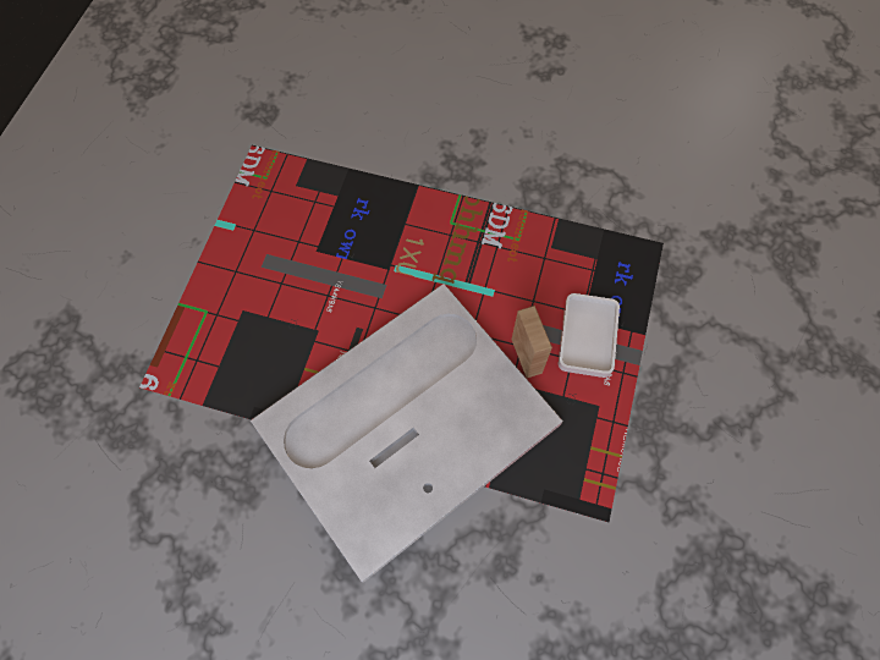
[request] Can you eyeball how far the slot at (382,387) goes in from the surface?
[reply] Around 0.006 meters.
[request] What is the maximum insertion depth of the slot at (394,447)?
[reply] Around 0.010 meters.
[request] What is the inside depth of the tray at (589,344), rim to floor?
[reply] Around 0.008 meters.
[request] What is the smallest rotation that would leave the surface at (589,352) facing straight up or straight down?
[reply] Around 0 deg.
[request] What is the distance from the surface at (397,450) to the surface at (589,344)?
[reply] Around 0.182 meters.
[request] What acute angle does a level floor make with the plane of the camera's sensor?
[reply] Around 22 deg.
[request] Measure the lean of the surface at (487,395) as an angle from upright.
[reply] Around 90 deg.
